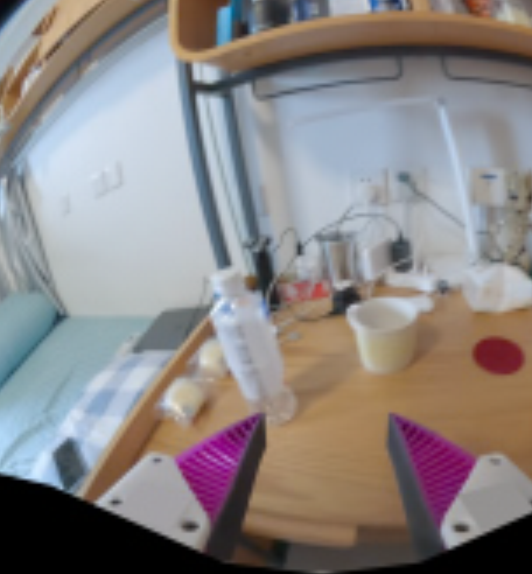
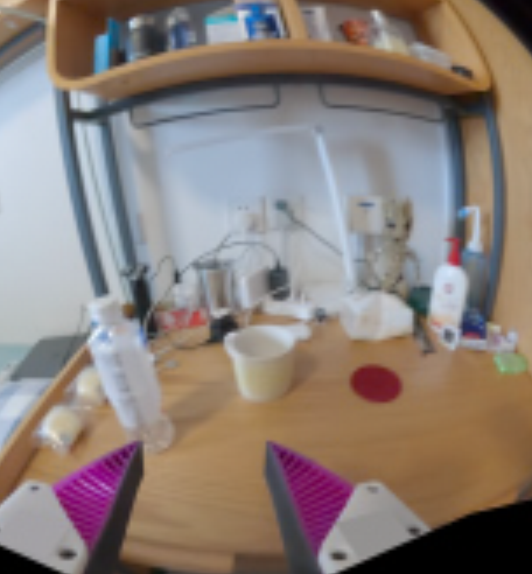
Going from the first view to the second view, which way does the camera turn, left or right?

right

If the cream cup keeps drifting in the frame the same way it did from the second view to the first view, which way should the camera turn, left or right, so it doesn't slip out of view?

right

